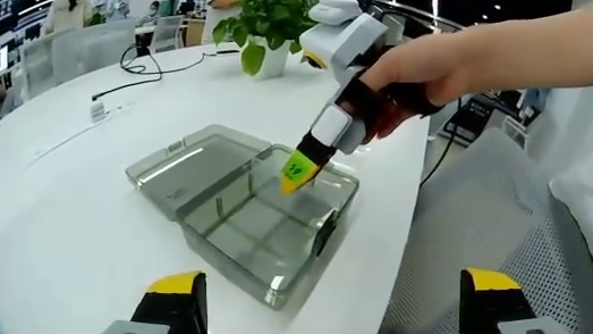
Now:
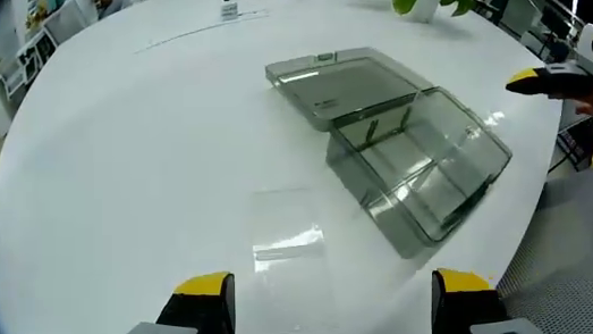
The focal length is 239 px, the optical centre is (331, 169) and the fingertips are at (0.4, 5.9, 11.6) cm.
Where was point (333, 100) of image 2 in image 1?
[183, 188]
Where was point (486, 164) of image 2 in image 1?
[336, 199]
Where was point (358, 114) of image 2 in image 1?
[199, 197]
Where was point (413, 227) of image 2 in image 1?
[263, 286]
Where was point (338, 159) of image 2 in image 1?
[195, 245]
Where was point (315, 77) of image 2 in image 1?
[169, 169]
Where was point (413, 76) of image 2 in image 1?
[253, 141]
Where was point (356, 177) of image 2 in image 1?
[212, 258]
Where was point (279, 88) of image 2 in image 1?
[140, 188]
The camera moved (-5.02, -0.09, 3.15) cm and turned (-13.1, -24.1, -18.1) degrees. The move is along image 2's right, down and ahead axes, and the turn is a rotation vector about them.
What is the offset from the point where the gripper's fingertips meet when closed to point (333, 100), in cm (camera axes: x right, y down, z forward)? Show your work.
Match in image 1: (183, 188)
Lens distortion: too large to triangulate
Estimated depth ≈ 22.6 cm
Right of the camera ≈ 0.3 cm
Down from the camera ≈ -6.7 cm
From the fingertips = (right, down, depth) - fingertips = (0.3, -6.7, 22.6) - (0.4, 5.9, 11.6) = (-0.1, -12.6, 11.0) cm
If I closed now, would that point be between the fingertips? no
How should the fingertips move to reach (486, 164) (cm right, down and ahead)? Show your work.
Match in image 1: (336, 199)
Lens distortion: too large to triangulate
Estimated depth ≈ 22.3 cm
Right of the camera ≈ 17.1 cm
Down from the camera ≈ -0.6 cm
From the fingertips = (right, down, depth) - fingertips = (17.1, -0.6, 22.3) - (0.4, 5.9, 11.6) = (16.7, -6.5, 10.7) cm
If I closed now, would that point be between the fingertips? no
